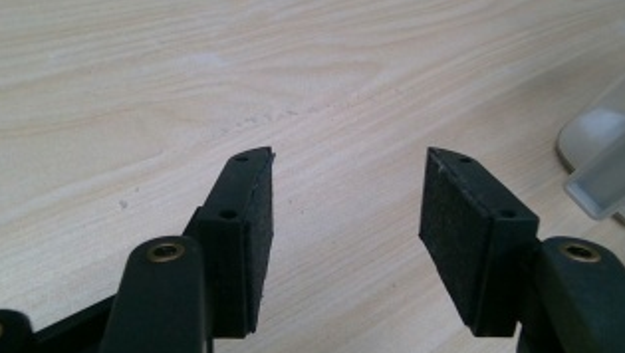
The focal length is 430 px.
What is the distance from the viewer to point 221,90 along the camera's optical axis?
0.686 feet

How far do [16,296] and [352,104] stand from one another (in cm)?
16.1

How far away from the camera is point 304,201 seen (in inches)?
7.22

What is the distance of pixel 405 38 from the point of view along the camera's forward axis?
260mm

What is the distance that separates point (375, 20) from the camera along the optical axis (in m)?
0.264

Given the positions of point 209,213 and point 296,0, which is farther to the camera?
point 296,0

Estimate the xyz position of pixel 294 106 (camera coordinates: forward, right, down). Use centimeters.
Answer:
(21.3, -0.9, -3.4)

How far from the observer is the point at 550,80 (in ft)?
0.869

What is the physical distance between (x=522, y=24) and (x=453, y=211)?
0.256 meters

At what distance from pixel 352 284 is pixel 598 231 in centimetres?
13.0

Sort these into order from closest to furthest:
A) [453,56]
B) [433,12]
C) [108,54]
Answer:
[108,54] < [453,56] < [433,12]

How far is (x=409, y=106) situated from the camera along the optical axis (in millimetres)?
228

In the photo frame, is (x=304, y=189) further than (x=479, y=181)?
Yes

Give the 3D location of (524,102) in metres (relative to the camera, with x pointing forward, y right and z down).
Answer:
(0.249, 0.124, -0.043)

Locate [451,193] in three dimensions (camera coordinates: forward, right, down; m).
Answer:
(0.095, 0.031, 0.004)

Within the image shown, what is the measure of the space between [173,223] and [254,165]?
0.267ft

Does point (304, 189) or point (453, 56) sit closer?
point (304, 189)

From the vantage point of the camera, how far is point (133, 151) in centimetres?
18.2

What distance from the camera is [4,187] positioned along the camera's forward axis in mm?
163

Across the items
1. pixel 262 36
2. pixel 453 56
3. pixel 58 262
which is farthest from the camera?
pixel 453 56

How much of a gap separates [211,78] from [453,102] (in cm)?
12.9

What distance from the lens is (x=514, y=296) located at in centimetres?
8.1

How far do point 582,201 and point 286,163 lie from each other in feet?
0.416
